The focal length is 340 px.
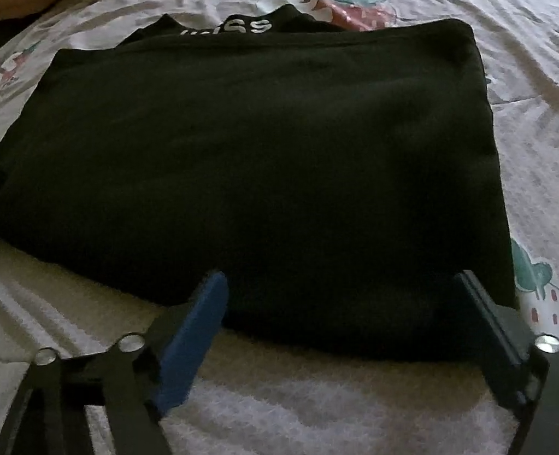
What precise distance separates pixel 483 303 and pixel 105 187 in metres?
0.18

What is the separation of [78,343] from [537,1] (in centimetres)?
50.3

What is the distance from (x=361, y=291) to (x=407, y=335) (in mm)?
24

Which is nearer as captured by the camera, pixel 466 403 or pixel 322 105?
pixel 466 403

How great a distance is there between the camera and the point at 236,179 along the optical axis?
5.91 inches

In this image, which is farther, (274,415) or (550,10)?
(550,10)

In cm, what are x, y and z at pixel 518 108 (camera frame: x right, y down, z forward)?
(15.3, -7.5, 16.6)

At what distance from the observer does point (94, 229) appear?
0.500 ft

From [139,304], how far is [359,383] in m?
0.10

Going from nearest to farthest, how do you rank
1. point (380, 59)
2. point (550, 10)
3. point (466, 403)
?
point (466, 403) → point (380, 59) → point (550, 10)

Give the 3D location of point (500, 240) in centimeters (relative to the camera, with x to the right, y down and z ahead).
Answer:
(8.2, 0.7, 10.7)

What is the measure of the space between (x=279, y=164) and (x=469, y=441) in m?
0.14

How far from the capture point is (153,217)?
5.81 inches

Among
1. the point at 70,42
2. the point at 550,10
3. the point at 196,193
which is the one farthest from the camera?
the point at 70,42

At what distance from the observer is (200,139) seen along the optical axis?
171 mm

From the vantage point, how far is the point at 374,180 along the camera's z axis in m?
0.14

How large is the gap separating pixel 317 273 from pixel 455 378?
0.219 ft

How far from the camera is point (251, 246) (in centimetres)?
13.5

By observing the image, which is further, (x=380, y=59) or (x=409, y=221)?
(x=380, y=59)

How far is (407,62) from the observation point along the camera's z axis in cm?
18.0

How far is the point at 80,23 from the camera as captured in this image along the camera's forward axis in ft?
1.29

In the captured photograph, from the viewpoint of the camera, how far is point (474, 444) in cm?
8.8

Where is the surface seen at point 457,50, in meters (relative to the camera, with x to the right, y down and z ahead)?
(0.109, -0.111, 0.167)
